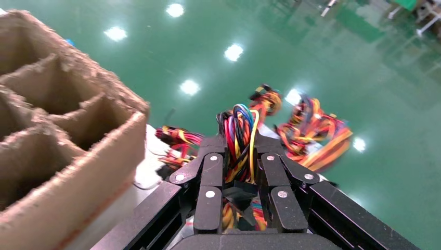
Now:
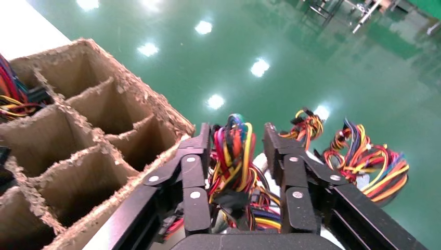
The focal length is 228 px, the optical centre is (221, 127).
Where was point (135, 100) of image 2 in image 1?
[82, 78]
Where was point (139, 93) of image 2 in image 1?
[86, 70]
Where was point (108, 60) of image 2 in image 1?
[48, 34]
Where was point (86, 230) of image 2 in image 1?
[24, 213]
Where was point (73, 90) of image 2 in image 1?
[9, 69]
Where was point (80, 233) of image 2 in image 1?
[17, 217]
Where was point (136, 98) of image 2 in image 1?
[83, 76]
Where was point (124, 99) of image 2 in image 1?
[70, 78]
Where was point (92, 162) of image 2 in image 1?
[35, 144]
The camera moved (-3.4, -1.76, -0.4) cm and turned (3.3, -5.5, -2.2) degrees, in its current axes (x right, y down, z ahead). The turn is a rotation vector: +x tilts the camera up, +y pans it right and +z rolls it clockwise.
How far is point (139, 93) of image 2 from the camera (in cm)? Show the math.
In image 1: (86, 70)
Lens distortion: small
Without the rotation = (86, 70) rotated by (-3.3, 5.5, 2.2) degrees = (117, 82)
Parallax in x = 117 − 139 = -22 px
Pixels from centre = 117 − 221 = -104 px
Depth = (focal length × move right − pixels from centre × move ahead) ÷ parallax = (228 × (-3.4) − (-104) × (-0.4)) ÷ (-22) = (-775.2 − 41.6) ÷ (-22) = -816.8 ÷ (-22) = 37.1 cm
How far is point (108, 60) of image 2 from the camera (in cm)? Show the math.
In image 1: (48, 34)
Lens distortion: small
Without the rotation = (48, 34) rotated by (-3.3, 5.5, 2.2) degrees = (86, 49)
Parallax in x = 86 − 108 = -22 px
Pixels from centre = 86 − 221 = -135 px
Depth = (focal length × move right − pixels from centre × move ahead) ÷ parallax = (228 × (-3.4) − (-135) × (-0.4)) ÷ (-22) = (-775.2 − 54) ÷ (-22) = -829.2 ÷ (-22) = 37.7 cm
